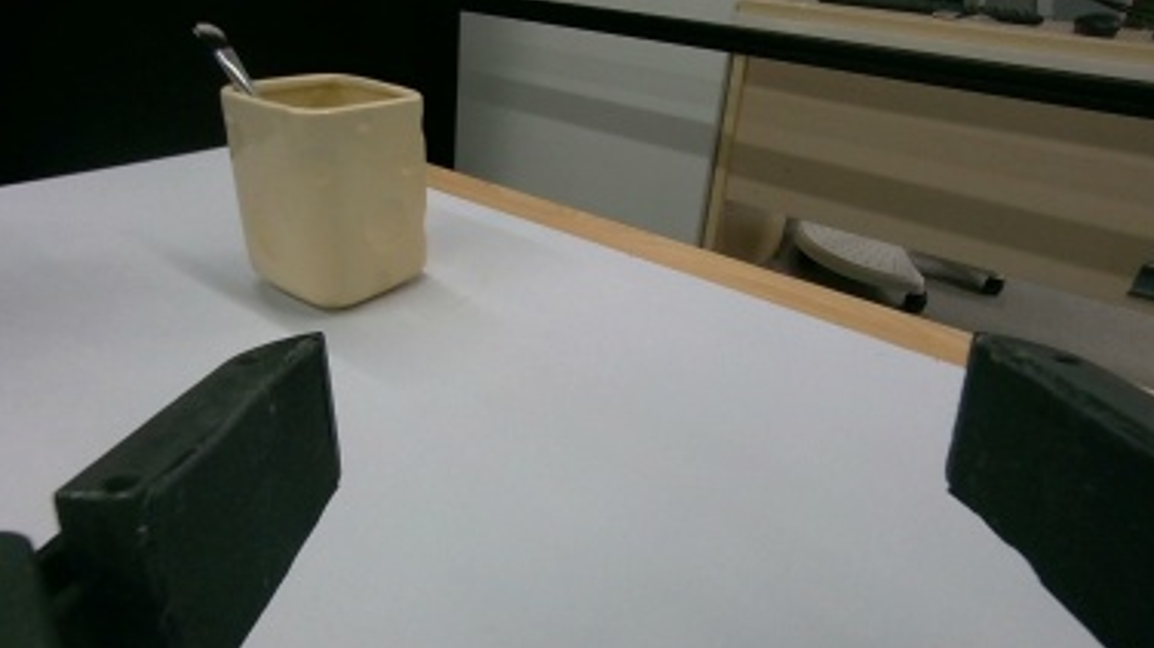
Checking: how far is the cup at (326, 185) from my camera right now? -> about 324 millimeters
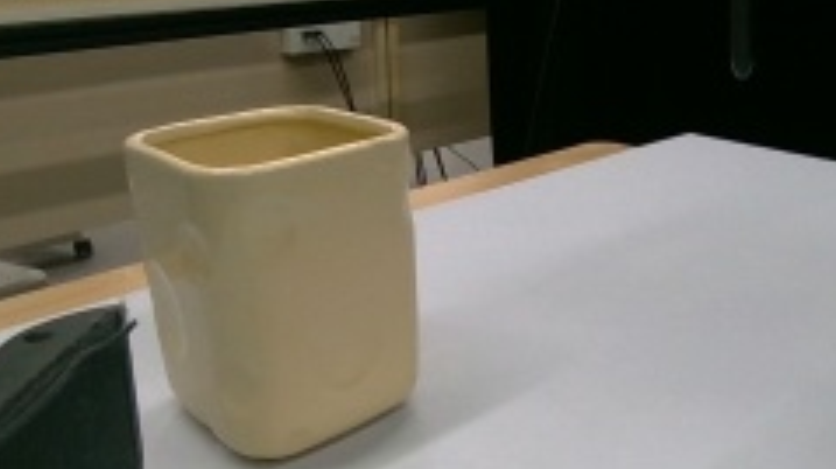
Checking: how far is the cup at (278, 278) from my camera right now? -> about 238 millimeters
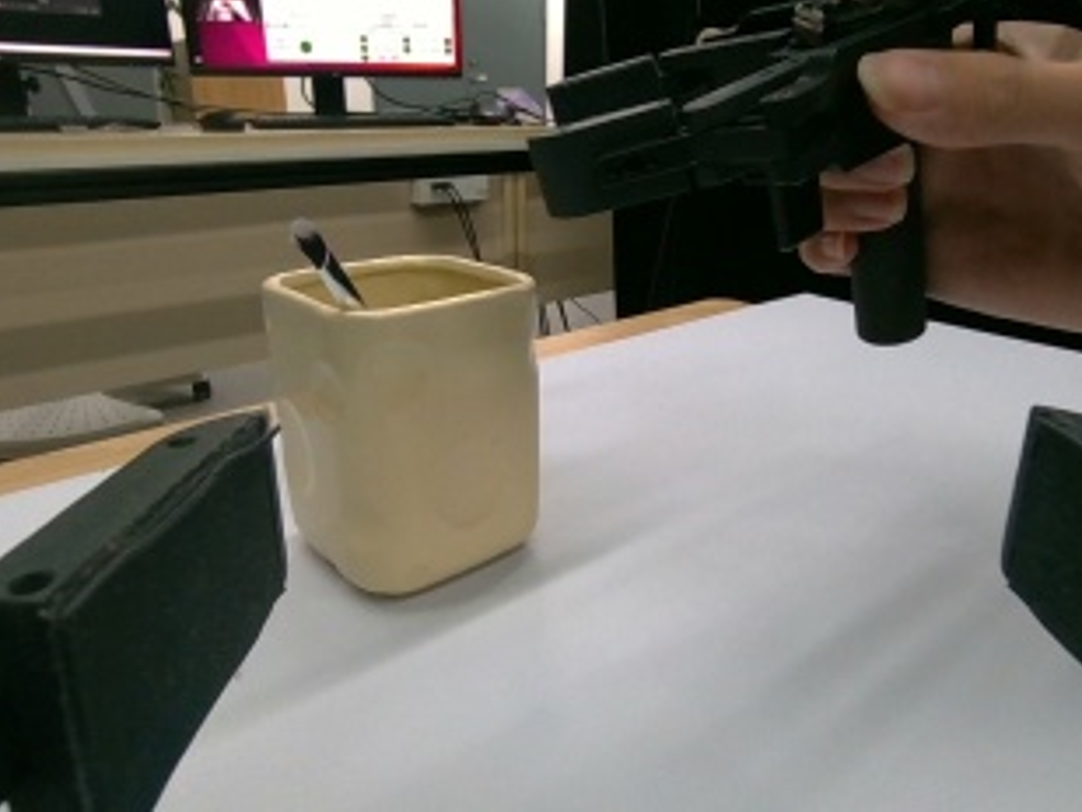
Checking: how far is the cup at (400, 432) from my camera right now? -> about 248 millimeters
